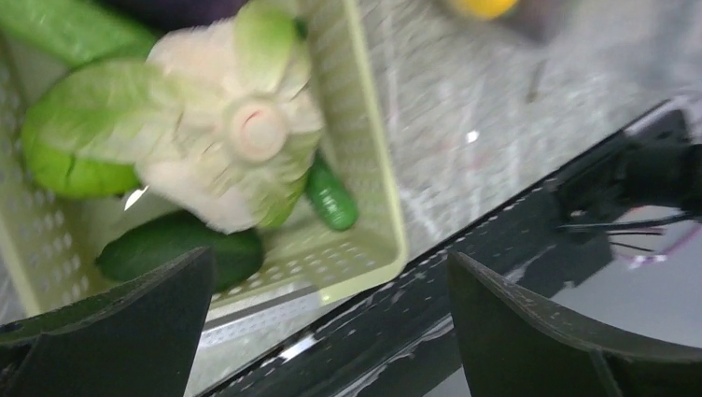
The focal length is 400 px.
I want the one farther from the camera, the surface at (231, 168) or the surface at (642, 263).

surface at (642, 263)

The surface at (1, 218) — depth (meters)? Round it. Number only.

0.19

How far back from the lens is the surface at (530, 158) (meters)? Round it. Number only.

0.40

Which of these is closer to the viewer: the surface at (147, 304) or the surface at (41, 37)?

surface at (147, 304)

How far do you reckon the surface at (231, 168) is from the surface at (147, 304) (meters)? Round it. Number only.

0.13

What distance separates the surface at (189, 89) from the camera (meters)? Round it. Number only.

0.21

The surface at (642, 263) to the surface at (1, 218), how far (meters)? Round it. Number only.

0.58

